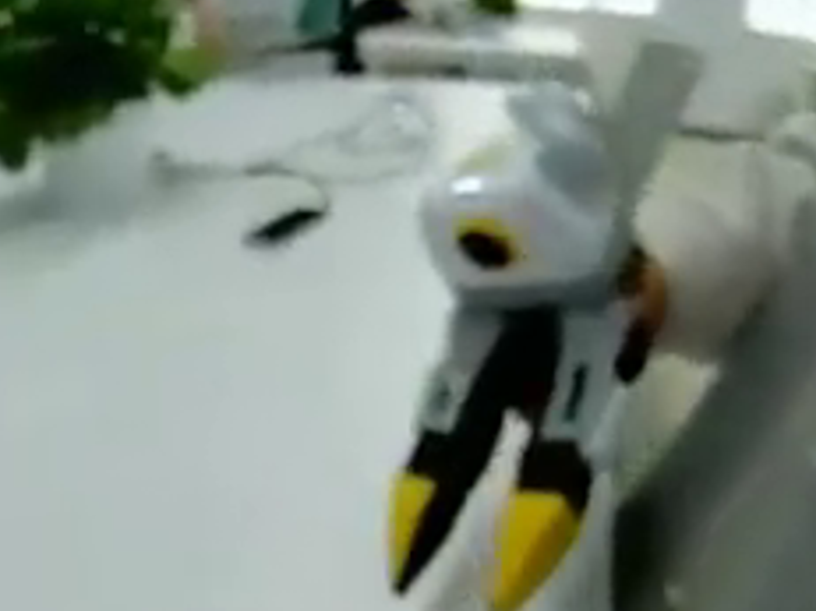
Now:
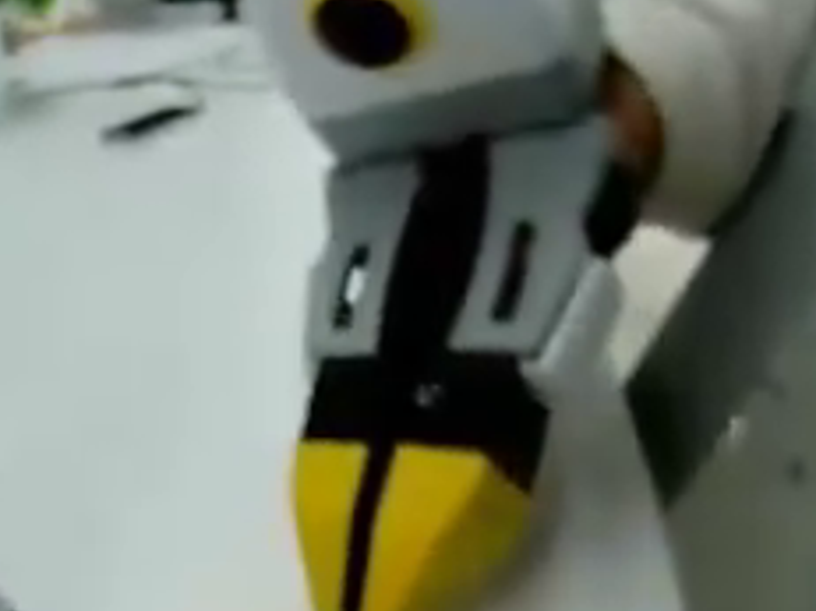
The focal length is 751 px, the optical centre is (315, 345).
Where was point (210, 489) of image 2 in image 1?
[342, 568]
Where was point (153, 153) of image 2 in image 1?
[289, 258]
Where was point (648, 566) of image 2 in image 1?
out of view
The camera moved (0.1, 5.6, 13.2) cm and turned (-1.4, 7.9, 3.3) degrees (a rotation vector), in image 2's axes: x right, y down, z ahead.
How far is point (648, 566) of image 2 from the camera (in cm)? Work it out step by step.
In image 1: out of view, so can't triangulate
Depth by eye ≈ 17.4 cm
